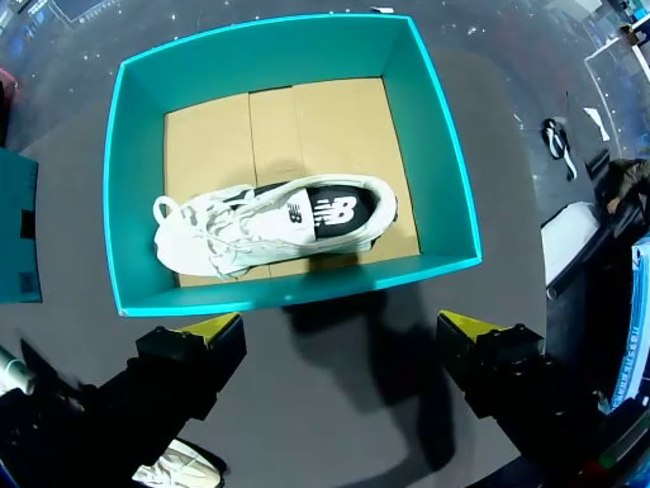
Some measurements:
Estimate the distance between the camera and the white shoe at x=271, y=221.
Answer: Depth: 264mm.
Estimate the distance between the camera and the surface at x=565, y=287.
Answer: Depth: 1068mm.
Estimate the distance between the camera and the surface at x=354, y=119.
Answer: Depth: 362mm.
